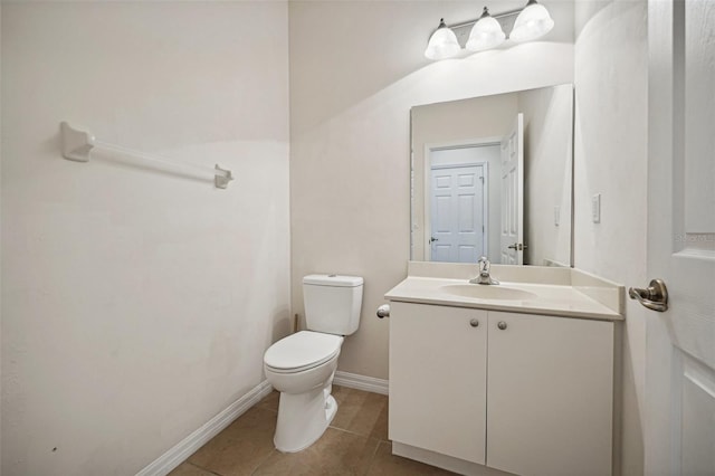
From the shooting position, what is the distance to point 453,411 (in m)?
1.21

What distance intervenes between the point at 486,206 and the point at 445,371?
0.94 m

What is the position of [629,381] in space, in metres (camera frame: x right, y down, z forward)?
(0.92, 0.49, 0.97)

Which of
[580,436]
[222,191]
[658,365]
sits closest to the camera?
[658,365]

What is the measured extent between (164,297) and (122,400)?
40 cm

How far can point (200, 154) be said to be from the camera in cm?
143

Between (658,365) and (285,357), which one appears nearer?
(658,365)

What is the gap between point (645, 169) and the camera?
2.78 feet

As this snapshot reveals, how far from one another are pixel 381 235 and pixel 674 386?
4.65 feet

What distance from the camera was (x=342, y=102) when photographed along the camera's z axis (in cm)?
195

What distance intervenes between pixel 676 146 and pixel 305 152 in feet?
6.09

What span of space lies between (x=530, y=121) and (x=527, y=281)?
86cm

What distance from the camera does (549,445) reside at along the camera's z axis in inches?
42.5

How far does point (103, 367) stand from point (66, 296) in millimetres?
295

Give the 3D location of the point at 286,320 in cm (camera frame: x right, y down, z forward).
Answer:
(-51, 59, 206)

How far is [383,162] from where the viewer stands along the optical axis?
1.84 metres

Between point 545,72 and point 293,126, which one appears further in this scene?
point 293,126

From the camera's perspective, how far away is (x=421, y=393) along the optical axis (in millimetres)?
1260

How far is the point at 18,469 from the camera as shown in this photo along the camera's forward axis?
0.85m

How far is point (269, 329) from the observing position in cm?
190

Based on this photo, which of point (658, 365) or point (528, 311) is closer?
point (658, 365)

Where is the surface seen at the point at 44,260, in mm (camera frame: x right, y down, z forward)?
(-984, 72, 901)

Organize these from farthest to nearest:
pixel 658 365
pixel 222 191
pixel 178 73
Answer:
pixel 222 191 > pixel 178 73 > pixel 658 365
